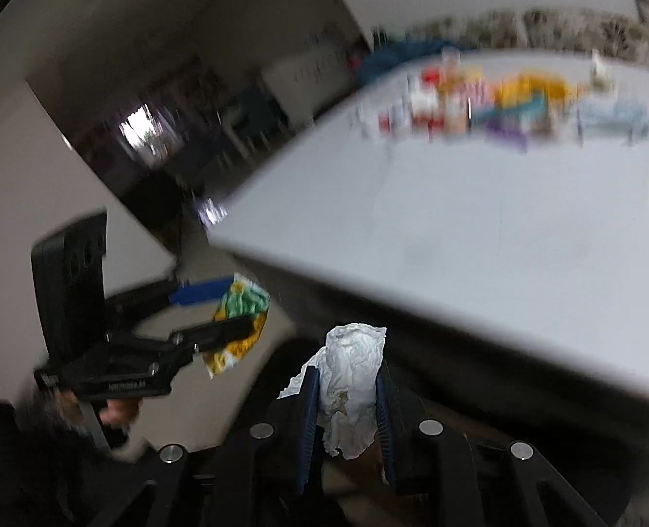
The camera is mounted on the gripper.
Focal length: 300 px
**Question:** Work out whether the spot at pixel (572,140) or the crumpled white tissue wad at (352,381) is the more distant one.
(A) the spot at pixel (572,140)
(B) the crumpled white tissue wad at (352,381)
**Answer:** A

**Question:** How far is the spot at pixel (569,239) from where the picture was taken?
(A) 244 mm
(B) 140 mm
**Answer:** B

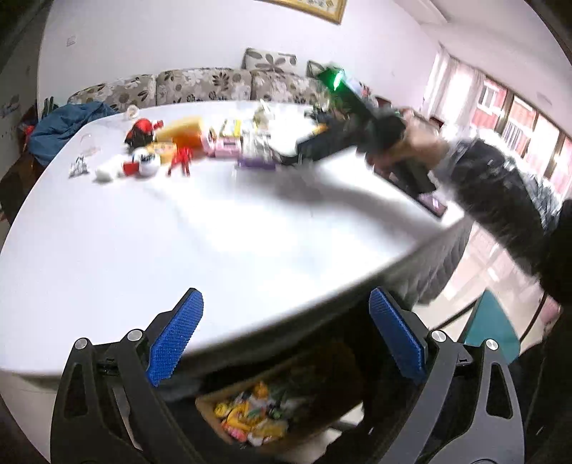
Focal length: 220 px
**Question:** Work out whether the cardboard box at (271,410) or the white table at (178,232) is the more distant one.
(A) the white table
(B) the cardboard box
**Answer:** B

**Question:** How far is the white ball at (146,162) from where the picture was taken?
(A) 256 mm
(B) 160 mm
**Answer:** A

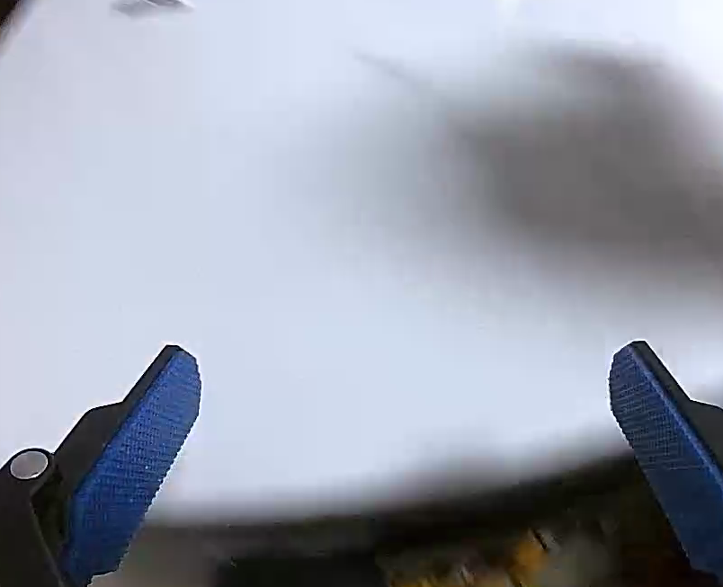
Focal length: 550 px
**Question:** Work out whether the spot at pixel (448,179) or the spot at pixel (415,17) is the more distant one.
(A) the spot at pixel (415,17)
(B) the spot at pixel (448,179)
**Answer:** A

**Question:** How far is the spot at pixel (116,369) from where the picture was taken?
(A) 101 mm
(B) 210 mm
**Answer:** B

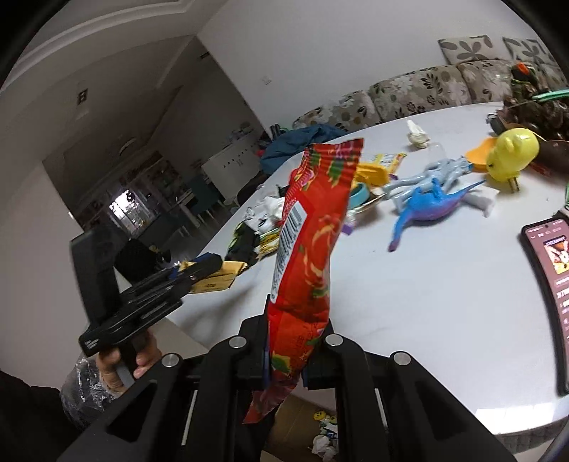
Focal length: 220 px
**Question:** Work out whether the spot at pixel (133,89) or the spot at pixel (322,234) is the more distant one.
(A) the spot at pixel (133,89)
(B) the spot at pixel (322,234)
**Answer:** A

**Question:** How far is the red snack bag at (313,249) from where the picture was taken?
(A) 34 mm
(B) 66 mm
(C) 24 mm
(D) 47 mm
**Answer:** B

